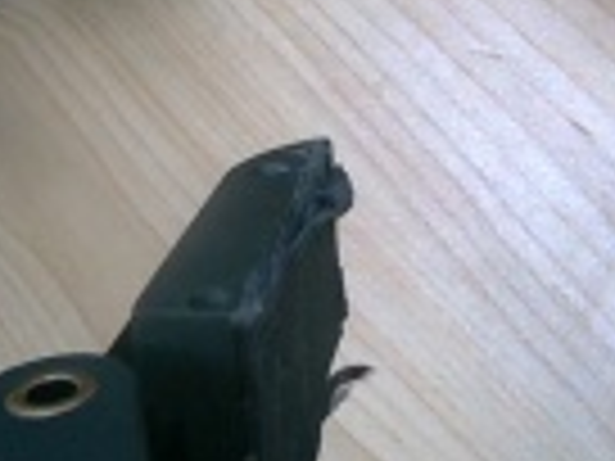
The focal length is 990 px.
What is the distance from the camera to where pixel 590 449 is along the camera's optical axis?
153 mm

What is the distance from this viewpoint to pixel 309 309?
8.5 cm

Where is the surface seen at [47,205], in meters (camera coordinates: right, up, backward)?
(-0.050, 0.005, -0.207)

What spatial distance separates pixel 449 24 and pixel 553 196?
4.5 centimetres

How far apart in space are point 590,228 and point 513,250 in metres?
0.014

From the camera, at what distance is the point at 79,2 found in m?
0.229

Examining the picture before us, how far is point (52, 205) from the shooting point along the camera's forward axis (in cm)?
20.7

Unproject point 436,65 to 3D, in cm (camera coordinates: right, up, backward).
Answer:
(2.6, 3.3, -19.2)

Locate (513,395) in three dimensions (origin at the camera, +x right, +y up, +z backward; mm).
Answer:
(34, -27, -161)

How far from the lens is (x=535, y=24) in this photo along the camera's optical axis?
18.9 cm

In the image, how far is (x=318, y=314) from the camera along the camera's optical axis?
3.48 inches

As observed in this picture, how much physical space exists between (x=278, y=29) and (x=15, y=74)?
59mm

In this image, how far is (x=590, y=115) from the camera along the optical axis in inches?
6.98

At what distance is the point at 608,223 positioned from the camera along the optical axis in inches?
6.60

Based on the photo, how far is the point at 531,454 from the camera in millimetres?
156
